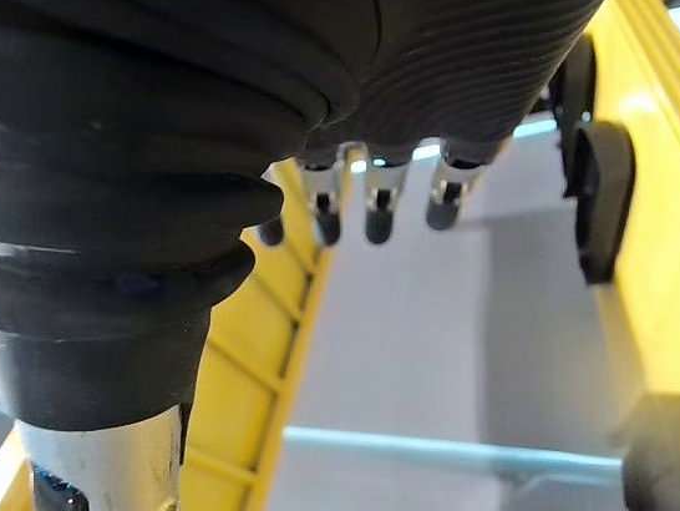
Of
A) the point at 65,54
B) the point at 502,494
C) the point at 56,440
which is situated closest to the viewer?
the point at 65,54

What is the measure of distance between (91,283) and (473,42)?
72 mm

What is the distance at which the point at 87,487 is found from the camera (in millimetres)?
63

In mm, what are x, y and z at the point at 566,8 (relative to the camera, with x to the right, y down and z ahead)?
(39, -43, 70)

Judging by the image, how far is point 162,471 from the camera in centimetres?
7.1

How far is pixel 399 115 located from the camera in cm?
9.1

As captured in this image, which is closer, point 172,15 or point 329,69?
point 172,15

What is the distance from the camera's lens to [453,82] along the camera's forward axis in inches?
3.14

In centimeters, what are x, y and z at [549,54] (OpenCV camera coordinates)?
(4.1, -3.9, 7.8)

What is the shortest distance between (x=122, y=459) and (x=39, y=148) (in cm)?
5.4

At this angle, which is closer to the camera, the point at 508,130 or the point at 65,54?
the point at 65,54

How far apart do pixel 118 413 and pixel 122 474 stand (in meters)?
0.01

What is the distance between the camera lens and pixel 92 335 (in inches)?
2.00

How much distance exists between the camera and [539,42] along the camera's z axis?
0.07 meters

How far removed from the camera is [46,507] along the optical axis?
0.06 metres

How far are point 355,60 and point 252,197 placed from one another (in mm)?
28

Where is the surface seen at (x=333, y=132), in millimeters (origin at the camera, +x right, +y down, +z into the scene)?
(-2, -31, 100)

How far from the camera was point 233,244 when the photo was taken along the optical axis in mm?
68

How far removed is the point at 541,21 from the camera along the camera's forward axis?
0.230 feet

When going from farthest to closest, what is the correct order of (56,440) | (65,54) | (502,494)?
(502,494), (56,440), (65,54)

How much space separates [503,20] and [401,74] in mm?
18

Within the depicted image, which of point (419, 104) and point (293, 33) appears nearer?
point (293, 33)

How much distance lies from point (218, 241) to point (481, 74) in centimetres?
6.0
